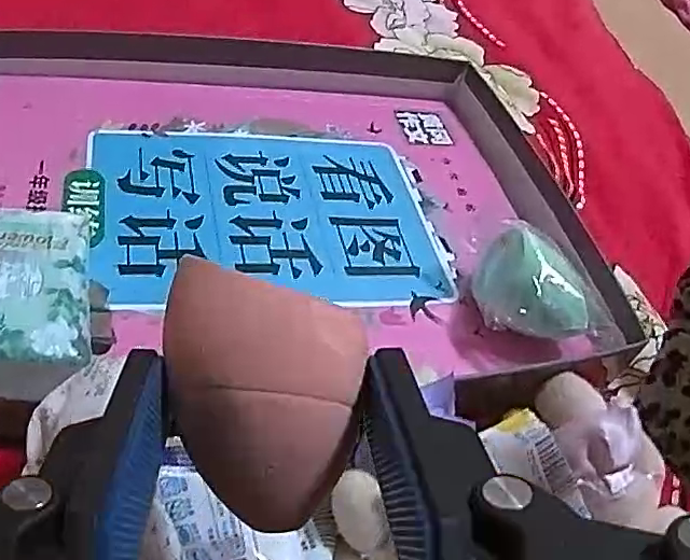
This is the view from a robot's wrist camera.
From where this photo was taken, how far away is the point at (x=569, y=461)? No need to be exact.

~24 centimetres

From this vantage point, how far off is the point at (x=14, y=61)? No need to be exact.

~32 centimetres

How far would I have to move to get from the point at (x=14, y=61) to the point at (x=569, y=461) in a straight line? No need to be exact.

~34 centimetres

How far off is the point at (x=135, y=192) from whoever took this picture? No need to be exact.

~30 centimetres

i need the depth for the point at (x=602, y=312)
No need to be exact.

~30 centimetres

